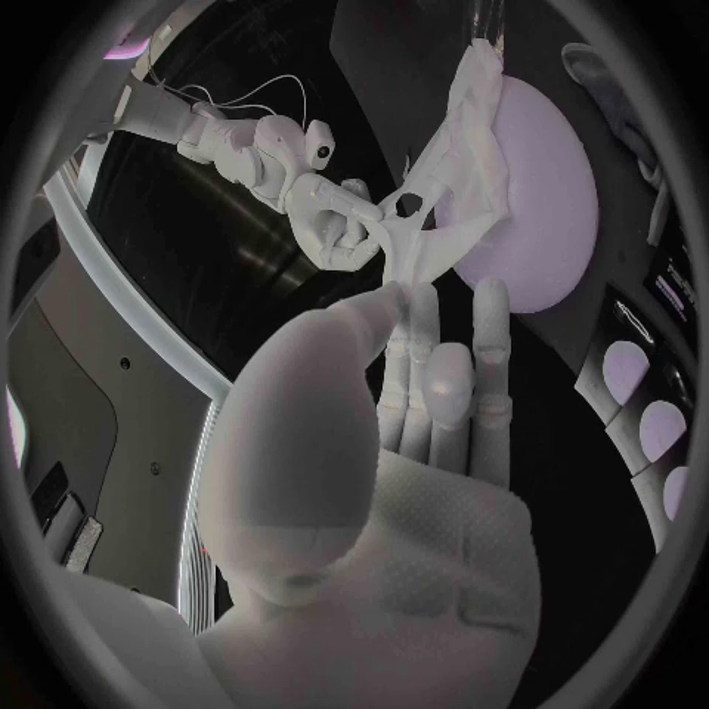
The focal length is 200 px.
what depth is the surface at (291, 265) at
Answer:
1.168 m.
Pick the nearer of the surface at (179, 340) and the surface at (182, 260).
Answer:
The surface at (182, 260).
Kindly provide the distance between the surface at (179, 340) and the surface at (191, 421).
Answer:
0.522 m.
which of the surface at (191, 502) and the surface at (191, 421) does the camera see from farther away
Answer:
The surface at (191, 421).
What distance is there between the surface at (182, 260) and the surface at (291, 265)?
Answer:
0.751 m.
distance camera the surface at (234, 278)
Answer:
1.119 m.
